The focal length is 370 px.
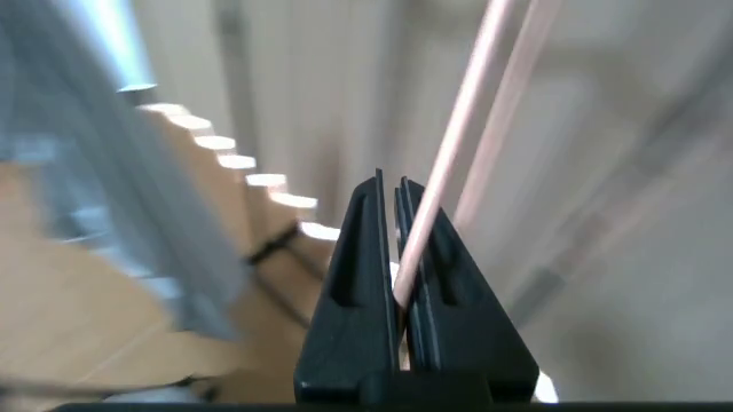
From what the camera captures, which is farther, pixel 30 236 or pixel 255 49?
pixel 30 236

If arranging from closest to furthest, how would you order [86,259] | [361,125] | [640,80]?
[640,80], [361,125], [86,259]

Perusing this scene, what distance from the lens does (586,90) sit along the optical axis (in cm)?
56.1

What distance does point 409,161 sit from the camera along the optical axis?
33.97 inches

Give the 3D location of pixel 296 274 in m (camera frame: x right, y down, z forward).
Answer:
(-0.230, 0.225, 1.249)

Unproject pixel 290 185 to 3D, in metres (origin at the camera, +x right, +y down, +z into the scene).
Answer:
(-0.247, -0.071, 1.237)

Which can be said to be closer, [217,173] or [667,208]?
[667,208]

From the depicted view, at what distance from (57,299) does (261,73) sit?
94.9 centimetres

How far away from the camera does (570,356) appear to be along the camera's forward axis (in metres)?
0.996

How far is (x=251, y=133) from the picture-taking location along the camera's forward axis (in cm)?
115.8

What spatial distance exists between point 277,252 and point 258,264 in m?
0.079

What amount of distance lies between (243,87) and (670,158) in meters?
0.967

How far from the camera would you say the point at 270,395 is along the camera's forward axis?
1.011 meters

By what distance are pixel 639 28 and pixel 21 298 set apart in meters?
1.643

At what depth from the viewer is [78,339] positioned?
1.064 meters

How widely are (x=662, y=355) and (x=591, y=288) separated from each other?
21.9 cm

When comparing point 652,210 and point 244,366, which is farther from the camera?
point 244,366

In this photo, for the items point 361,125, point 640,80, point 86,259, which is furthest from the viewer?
point 86,259

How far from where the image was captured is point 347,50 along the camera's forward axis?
758mm

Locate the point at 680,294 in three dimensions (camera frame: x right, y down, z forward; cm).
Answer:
(59.6, 16.5, 68.9)

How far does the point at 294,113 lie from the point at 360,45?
312 mm

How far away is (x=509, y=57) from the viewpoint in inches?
23.44

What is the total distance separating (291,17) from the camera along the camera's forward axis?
0.771 m
